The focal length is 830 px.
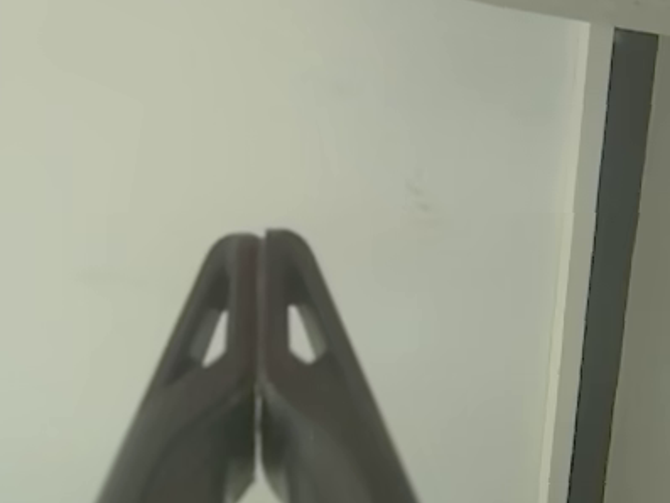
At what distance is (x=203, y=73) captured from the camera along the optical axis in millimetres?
600

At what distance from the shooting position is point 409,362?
0.72 m

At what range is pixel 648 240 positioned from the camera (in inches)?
26.53

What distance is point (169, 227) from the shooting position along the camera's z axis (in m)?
0.63

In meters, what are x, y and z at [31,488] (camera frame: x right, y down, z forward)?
(-0.248, 0.194, 0.661)

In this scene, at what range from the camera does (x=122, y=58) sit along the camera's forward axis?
1.907 ft

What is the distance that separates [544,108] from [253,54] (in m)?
0.25

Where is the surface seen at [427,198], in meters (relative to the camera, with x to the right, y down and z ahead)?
(0.076, -0.044, 0.682)

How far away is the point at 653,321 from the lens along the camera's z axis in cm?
67.5

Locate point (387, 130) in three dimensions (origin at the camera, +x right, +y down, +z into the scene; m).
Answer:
(0.041, -0.096, 0.655)

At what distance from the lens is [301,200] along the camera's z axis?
2.136 ft

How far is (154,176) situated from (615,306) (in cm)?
40.3

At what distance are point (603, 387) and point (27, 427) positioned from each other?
1.598 ft

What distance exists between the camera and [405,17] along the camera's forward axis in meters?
0.63

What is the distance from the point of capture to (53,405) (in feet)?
2.12
